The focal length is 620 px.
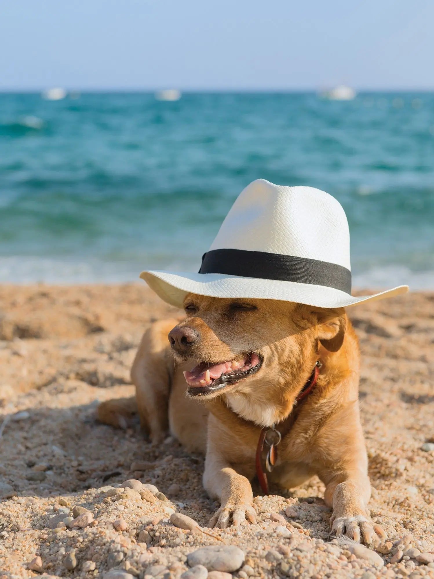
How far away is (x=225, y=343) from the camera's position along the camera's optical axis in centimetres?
293

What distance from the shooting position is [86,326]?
21.2 feet

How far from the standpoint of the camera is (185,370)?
3928mm

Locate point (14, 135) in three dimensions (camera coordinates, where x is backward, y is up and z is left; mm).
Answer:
(-29484, 7253, 9564)

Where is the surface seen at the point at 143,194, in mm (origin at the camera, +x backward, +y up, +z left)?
(-15445, 2353, 1823)

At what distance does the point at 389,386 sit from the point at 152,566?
316 cm

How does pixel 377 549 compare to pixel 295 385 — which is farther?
pixel 295 385

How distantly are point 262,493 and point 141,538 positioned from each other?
1.09 meters

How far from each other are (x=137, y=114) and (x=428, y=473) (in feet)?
137

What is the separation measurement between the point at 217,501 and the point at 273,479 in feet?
1.29

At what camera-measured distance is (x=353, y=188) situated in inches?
639

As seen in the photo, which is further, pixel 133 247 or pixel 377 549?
pixel 133 247

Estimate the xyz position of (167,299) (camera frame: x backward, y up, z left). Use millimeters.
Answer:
(-3670, -60, 294)

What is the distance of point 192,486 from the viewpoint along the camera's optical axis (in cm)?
353

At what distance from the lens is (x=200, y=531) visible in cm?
248

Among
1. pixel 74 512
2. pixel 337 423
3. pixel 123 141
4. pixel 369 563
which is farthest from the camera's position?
pixel 123 141

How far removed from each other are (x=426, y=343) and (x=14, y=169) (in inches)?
627

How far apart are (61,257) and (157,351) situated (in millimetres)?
6349

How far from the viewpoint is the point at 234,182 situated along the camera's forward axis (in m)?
17.5

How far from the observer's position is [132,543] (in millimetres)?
2424

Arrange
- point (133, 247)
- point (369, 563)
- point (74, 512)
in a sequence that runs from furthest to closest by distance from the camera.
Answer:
1. point (133, 247)
2. point (74, 512)
3. point (369, 563)

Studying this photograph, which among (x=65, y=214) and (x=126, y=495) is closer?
(x=126, y=495)

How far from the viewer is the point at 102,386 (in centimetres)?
508
